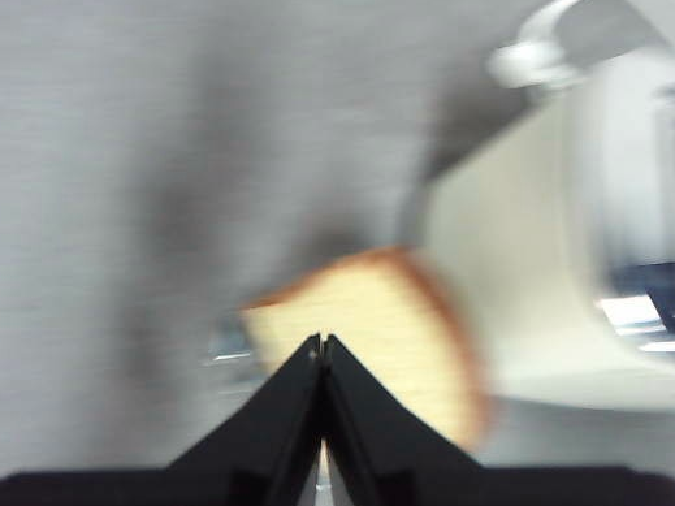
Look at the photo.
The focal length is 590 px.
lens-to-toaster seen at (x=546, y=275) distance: 0.25 m
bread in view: yes
